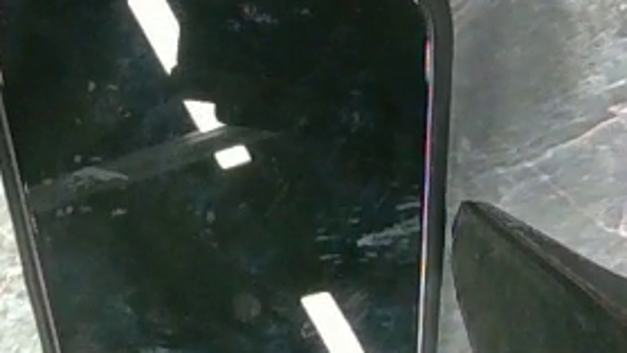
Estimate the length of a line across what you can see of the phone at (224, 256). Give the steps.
Physical size ~ 7.4 cm
Opposite edges: (23, 256), (439, 256)
Size in the image = 439 - 23 = 416 px
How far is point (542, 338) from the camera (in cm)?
11.0
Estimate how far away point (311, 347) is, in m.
0.163
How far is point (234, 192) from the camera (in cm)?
14.8
